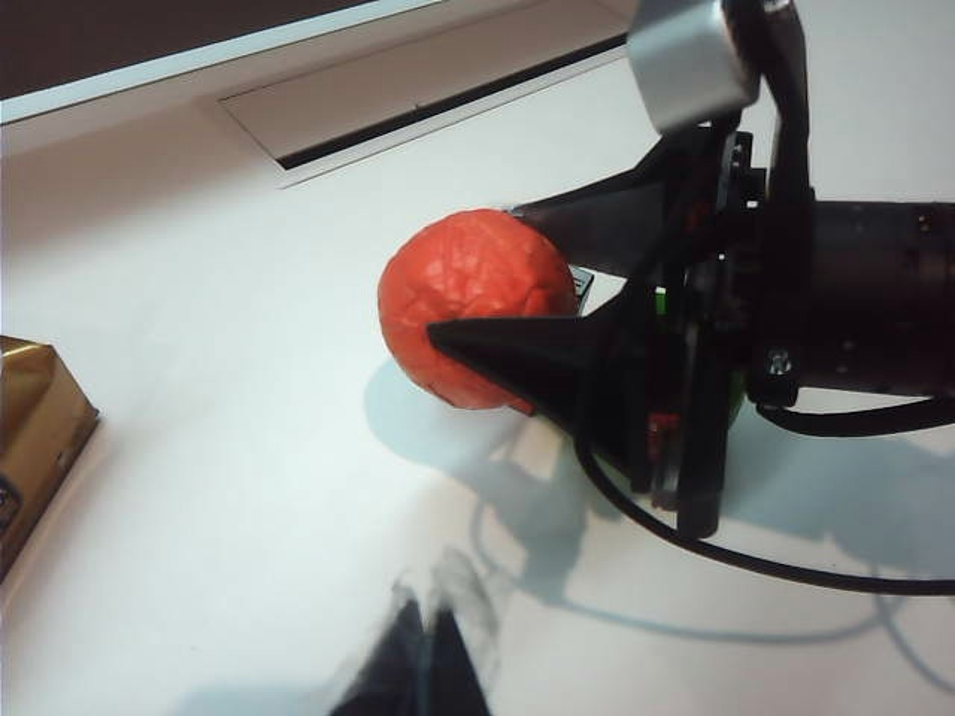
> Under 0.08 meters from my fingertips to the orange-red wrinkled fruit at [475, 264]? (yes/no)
No
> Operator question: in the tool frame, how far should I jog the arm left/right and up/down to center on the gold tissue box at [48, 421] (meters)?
0.175 meters left; 0.079 meters down
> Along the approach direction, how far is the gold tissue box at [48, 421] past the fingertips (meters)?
0.167 meters
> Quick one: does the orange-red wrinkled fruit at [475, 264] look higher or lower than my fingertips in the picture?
Higher
